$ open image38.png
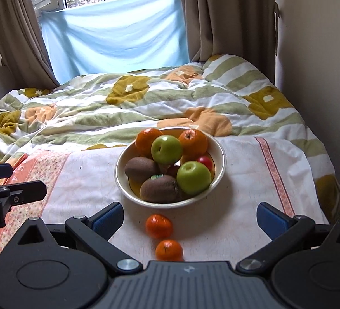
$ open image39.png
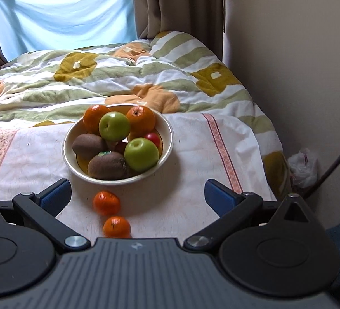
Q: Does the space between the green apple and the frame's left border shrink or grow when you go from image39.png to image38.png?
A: grow
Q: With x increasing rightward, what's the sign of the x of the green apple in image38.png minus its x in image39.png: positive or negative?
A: positive
